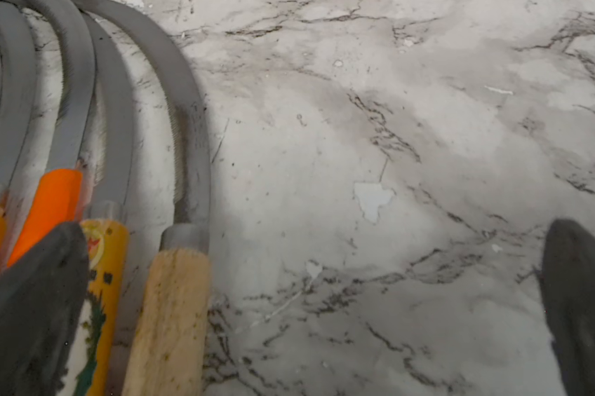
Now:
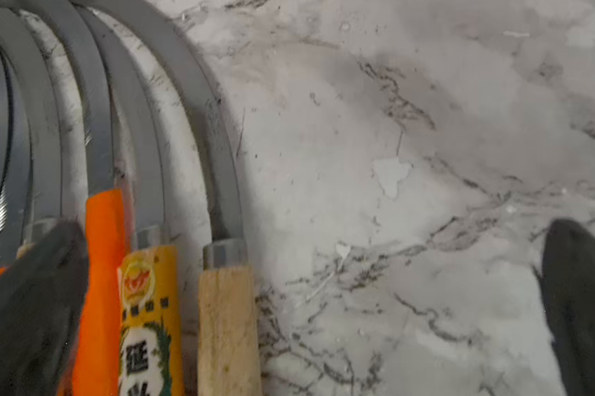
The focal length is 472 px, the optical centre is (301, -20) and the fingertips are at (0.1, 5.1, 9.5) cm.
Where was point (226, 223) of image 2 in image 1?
[191, 211]
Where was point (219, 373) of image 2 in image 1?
[156, 360]
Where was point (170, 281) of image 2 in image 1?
[117, 259]
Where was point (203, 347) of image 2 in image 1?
[142, 332]
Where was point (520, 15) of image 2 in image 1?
[503, 75]
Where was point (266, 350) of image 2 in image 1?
[209, 373]
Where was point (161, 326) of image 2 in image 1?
[98, 301]
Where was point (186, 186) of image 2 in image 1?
[152, 184]
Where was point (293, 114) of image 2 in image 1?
[277, 131]
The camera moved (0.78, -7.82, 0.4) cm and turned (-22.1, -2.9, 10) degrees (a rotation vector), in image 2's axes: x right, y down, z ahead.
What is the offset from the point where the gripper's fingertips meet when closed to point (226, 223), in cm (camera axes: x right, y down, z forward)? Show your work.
In image 1: (191, 211)
Lens distortion: small
Corrected for the turn = (191, 211) rotated by (22.1, 2.9, -10) degrees = (248, 24)
Parallax in y = 24 - 223 = -199 px
Pixels from centre = 24 - (-20) = 44 px
Depth = (focal length × move down - pixels from centre × move ahead) / parallax = (472 × (-7.82) - 44 × 0.4) / (-199) = (-3691.04 - 17.6) / (-199) = -3708.64 / (-199) = 18.6 cm
Right of the camera ≈ -3.0 cm
Down from the camera ≈ 8.9 cm
Offset = (right, down, depth) - fingertips = (-3.0, 8.9, 18.6) - (0.1, 5.1, 9.5) = (-3.1, 3.8, 9.1) cm
If I closed now, would that point be between the fingertips? no
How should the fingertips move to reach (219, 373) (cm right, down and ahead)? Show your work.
In image 1: (156, 360)
Lens distortion: small
Corrected for the turn = (156, 360) rotated by (22.1, 2.9, -10) degrees = (247, 133)
Parallax in y = 133 - 373 = -240 px
Pixels from centre = 133 - (-20) = 153 px
Depth = (focal length × move down - pixels from centre × move ahead) / parallax = (472 × (-7.82) - 153 × 0.4) / (-240) = (-3691.04 - 61.2) / (-240) = -3752.24 / (-240) = 15.6 cm
Right of the camera ≈ -2.8 cm
Down from the camera ≈ 12.1 cm
Offset = (right, down, depth) - fingertips = (-2.8, 12.1, 15.6) - (0.1, 5.1, 9.5) = (-2.9, 7.0, 6.1) cm
If I closed now, would that point be between the fingertips? no
